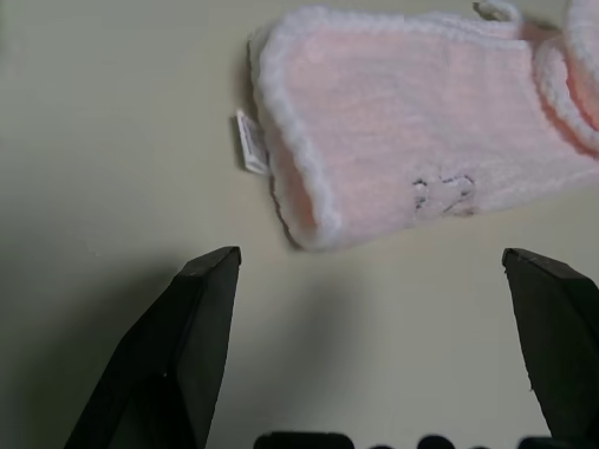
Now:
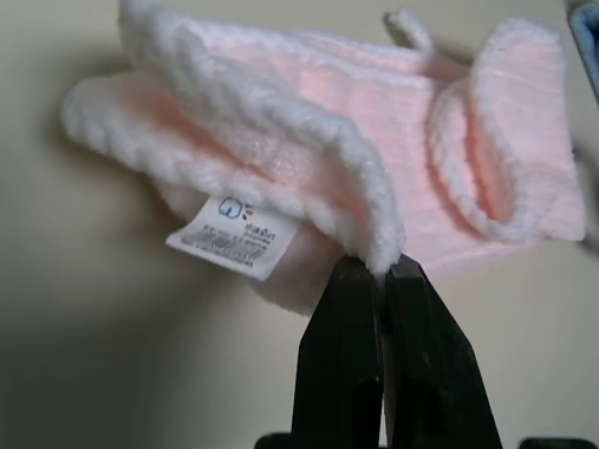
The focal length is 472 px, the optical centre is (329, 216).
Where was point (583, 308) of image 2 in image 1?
out of view
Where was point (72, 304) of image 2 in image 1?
hidden
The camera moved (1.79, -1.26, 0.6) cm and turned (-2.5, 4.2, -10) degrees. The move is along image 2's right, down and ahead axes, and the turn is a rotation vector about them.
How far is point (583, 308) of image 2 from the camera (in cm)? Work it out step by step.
Match in image 1: out of view, so can't triangulate
Depth by eye ≈ 36.6 cm
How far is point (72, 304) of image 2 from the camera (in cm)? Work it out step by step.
Match in image 1: hidden, so can't triangulate
Depth by eye ≈ 14.3 cm
